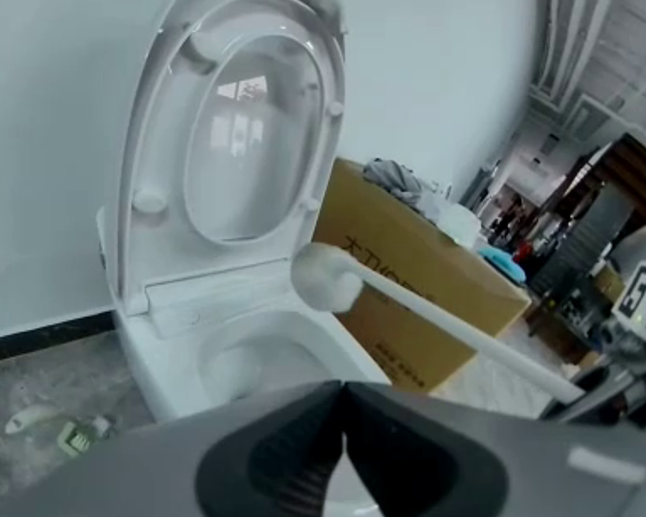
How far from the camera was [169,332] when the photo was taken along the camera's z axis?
1.120 ft

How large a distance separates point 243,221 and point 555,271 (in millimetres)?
3562

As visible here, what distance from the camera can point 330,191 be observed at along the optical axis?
0.923 meters

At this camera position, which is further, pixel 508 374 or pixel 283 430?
pixel 508 374

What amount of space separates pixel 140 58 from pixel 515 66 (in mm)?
2792

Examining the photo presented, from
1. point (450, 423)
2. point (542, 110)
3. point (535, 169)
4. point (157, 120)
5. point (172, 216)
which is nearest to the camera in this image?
point (450, 423)

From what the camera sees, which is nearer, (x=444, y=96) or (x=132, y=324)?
(x=132, y=324)

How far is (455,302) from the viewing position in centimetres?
70.1

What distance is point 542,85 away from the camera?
2.240m

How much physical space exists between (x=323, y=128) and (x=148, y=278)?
0.385 meters

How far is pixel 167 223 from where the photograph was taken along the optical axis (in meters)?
0.316

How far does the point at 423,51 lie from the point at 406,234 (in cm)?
79.2

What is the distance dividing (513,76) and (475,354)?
2.615 m

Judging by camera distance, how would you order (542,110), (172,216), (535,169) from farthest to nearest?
(535,169), (542,110), (172,216)

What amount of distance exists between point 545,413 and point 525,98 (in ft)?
13.853

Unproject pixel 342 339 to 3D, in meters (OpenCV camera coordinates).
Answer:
(0.039, 0.167, 0.508)

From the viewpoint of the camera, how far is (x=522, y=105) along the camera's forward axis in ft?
8.557

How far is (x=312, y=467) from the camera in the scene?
0.269ft

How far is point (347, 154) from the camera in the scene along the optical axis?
3.137 ft

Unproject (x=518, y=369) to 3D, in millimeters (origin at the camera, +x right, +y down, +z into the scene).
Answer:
(187, 108, 193)

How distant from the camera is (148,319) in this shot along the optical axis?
34.5 cm

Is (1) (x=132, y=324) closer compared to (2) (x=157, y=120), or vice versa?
(2) (x=157, y=120)

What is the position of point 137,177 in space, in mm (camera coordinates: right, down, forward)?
(-220, -94, 257)
